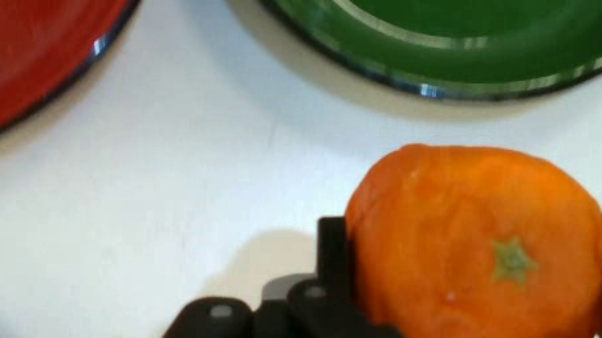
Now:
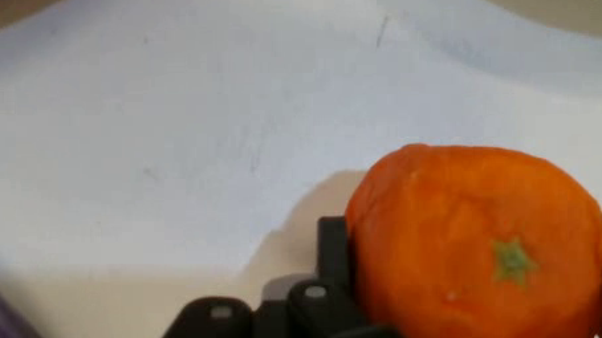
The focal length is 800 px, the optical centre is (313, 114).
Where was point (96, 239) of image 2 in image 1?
[73, 305]
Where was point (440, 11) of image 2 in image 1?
[316, 115]
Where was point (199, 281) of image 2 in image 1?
[148, 330]
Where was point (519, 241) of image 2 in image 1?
moved
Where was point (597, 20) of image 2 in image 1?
[433, 111]
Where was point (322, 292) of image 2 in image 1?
on the gripper
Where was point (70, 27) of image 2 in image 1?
[47, 154]
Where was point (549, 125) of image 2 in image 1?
hidden
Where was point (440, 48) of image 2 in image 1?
[317, 142]
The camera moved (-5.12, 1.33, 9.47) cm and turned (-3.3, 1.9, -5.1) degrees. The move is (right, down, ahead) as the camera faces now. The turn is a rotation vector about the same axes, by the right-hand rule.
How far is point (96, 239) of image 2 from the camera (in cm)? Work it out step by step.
Same point in image 1: (73, 305)
Lens distortion: small
Without the rotation = (73, 305) rotated by (3.3, -1.9, 5.1) degrees = (33, 236)
Disparity in x = 33 - 96 = -63 px
Pixels from centre = 33 - 313 = -280 px
Depth = (focal length × move right - pixels from centre × move ahead) / disparity = (800 × (-5.12) - (-280) × 9.47) / (-63) = (-4096 - (-2651.6)) / (-63) = -1444.4 / (-63) = 22.9 cm
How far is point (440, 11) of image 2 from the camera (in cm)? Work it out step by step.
Same point in image 1: (316, 115)
Lens distortion: small
Without the rotation = (316, 115) rotated by (3.3, -1.9, 5.1) degrees = (291, 68)
Disparity in x = 291 - 440 = -149 px
Pixels from centre = 291 - 313 = -22 px
Depth = (focal length × move right - pixels from centre × move ahead) / disparity = (800 × (-5.12) - (-22) × 9.47) / (-149) = (-4096 - (-208.34)) / (-149) = -3887.66 / (-149) = 26.1 cm
